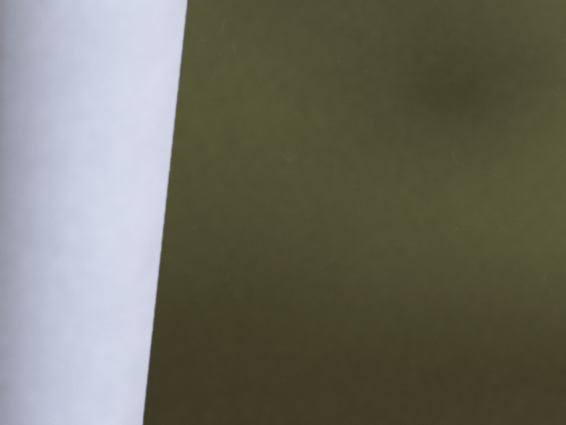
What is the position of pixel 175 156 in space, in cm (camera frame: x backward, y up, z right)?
(-123.6, 3.9, -7.6)

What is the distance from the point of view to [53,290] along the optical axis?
647 millimetres

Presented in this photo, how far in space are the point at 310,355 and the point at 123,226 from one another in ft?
2.496

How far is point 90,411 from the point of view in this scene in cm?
69.5

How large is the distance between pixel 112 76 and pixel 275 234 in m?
0.708

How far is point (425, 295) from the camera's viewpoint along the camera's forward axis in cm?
134.1

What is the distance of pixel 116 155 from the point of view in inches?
24.13

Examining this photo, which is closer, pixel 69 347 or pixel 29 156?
pixel 29 156

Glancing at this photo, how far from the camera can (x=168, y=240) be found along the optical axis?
1294 mm

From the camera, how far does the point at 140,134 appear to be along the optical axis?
0.614 metres

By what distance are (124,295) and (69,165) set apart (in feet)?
0.240

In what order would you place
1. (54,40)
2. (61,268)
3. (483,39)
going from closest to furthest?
1. (54,40)
2. (61,268)
3. (483,39)

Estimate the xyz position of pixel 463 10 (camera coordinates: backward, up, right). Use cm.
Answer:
(-114.9, 13.1, 11.8)

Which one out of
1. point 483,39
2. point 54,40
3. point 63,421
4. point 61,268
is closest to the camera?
point 54,40

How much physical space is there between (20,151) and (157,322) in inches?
29.79

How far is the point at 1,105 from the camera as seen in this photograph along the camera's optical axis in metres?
0.598

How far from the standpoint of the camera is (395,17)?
1.152 m

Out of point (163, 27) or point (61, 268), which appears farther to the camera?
point (61, 268)

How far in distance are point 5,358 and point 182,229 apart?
61.3 cm

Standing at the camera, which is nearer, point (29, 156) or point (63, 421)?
point (29, 156)

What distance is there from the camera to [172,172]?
1.246 meters

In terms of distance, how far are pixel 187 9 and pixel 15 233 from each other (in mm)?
532

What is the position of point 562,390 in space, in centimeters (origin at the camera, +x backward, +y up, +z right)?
(-142.3, -14.4, 22.6)
